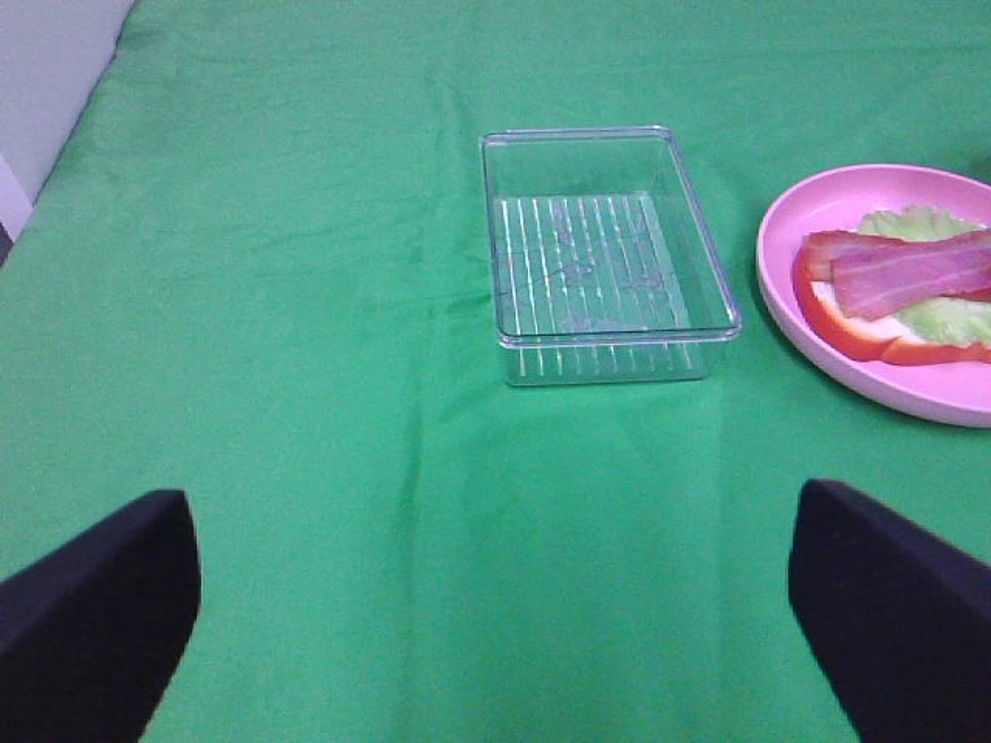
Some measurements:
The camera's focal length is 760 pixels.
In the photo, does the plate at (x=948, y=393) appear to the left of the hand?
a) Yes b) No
b
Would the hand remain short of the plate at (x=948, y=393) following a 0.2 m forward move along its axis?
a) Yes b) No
a
